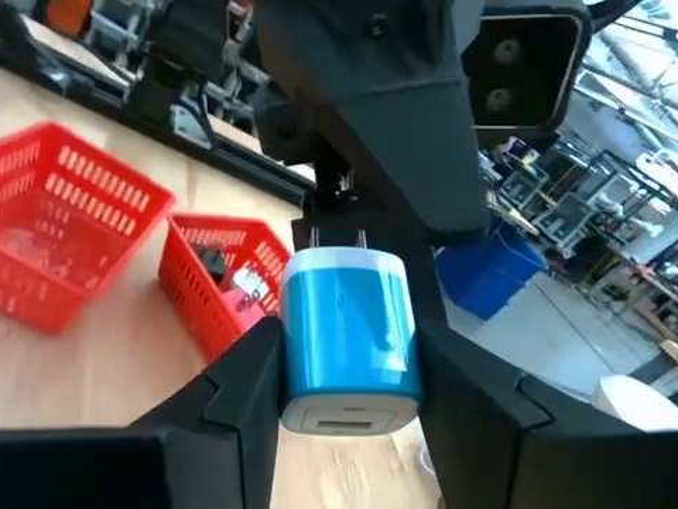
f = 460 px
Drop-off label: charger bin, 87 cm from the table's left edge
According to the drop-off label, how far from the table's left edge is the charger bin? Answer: The charger bin is 87 cm from the table's left edge.
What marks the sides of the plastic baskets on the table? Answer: Rows of small slots
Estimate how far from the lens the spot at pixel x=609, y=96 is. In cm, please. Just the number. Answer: 487.6
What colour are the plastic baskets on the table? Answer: Red
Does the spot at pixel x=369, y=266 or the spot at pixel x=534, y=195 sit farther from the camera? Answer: spot at pixel x=534, y=195
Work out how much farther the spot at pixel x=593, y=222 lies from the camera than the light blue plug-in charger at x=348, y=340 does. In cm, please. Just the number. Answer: 511.7
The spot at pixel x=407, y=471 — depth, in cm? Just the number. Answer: 37.9
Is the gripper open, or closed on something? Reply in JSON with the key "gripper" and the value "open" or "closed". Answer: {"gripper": "closed"}
